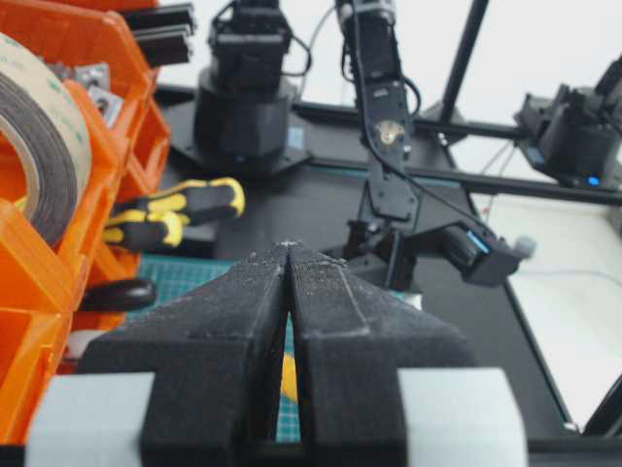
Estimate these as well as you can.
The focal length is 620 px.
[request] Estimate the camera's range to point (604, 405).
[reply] 52.8 cm.
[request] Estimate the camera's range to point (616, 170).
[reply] 86.5 cm.
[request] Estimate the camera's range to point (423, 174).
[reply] 81.1 cm.
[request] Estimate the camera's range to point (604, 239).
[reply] 201.7 cm.
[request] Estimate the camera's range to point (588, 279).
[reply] 184.3 cm.
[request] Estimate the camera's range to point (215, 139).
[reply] 73.0 cm.
